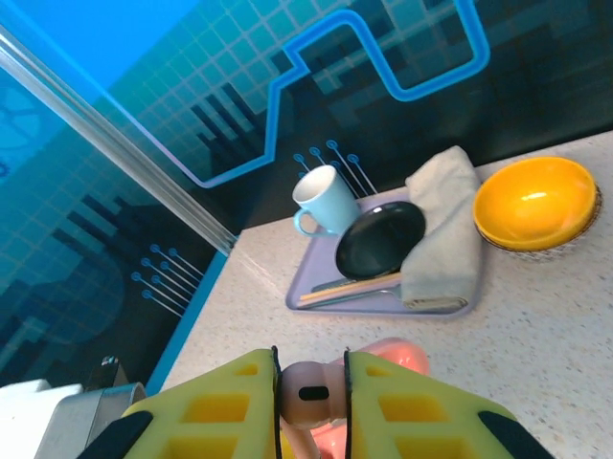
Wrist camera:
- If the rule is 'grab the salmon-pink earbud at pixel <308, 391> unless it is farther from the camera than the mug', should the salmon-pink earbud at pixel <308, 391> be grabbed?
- Yes.
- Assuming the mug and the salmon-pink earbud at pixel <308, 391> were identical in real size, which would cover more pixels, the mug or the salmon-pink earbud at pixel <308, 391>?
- The salmon-pink earbud.
